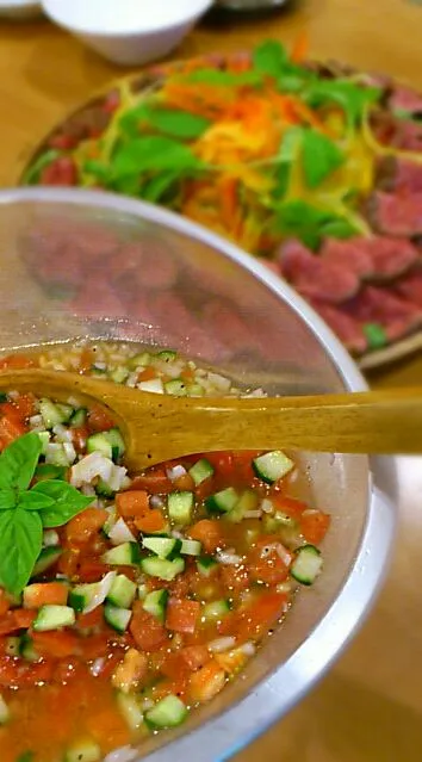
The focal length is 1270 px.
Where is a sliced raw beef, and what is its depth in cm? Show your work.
Location: (372, 255)
Endpoints: (321, 252), (419, 258)
Span in pixels = √((419 - 321)² + (258 - 252)²) = 98 px
Real span ≈ 5.9 cm
Distance = focal length · real span / span in pixels = 1270 · 5.9 / 98 = 76.5 cm
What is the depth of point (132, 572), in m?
0.573
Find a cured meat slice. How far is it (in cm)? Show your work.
Location: (316, 274)
Endpoints: (279, 254), (354, 293)
Span in pixels = √((354 - 279)² + (293 - 254)²) = 85 px
Real span ≈ 5.0 cm
Distance = focal length · real span / span in pixels = 1270 · 5.0 / 85 = 74.7 cm
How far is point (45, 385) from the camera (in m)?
0.602
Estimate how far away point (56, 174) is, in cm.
81.2
